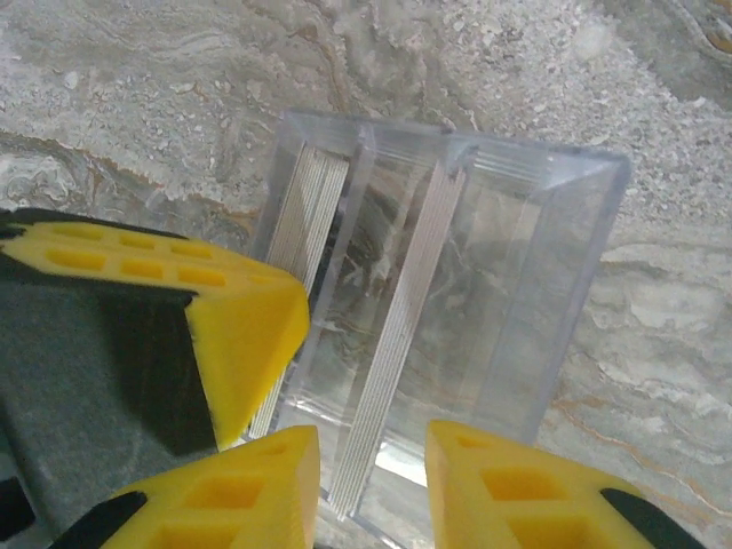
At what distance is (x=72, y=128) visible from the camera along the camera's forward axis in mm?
246

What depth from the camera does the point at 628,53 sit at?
147mm

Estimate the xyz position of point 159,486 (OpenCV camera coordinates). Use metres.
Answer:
(-0.031, 0.032, 0.067)

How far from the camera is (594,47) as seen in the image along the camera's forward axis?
151 millimetres

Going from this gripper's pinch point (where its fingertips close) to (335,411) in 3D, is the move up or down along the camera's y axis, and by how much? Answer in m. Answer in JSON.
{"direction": "down", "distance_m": 0.019}

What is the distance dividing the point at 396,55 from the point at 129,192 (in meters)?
0.15

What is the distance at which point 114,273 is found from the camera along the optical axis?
8.4 cm

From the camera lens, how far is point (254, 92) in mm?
202

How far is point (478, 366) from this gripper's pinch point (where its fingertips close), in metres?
0.08

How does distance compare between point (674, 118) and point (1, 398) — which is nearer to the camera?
point (1, 398)

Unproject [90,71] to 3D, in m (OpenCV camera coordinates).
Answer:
(-0.152, -0.112, 0.242)

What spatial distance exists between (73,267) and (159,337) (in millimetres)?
25

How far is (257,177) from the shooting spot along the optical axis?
0.654ft

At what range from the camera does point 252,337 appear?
0.317ft

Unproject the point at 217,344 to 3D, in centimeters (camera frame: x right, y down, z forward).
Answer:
(-2.9, 1.4, 8.7)

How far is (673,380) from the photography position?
0.454 ft

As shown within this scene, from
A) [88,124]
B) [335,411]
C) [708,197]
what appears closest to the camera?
[708,197]

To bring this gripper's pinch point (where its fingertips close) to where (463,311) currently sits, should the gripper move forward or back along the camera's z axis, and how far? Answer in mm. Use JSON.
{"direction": "forward", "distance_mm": 70}

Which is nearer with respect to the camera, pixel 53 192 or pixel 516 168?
pixel 516 168

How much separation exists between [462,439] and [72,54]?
292mm

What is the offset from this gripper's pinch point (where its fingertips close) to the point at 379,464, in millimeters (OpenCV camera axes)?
(3, 39, 80)

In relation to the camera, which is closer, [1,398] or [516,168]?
[1,398]

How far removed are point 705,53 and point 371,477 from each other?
18.6 cm

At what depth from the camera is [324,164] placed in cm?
18.6

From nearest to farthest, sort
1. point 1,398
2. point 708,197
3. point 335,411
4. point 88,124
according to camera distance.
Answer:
point 1,398
point 708,197
point 335,411
point 88,124

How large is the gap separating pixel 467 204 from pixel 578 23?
72 millimetres

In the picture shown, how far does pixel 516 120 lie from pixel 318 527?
176 mm
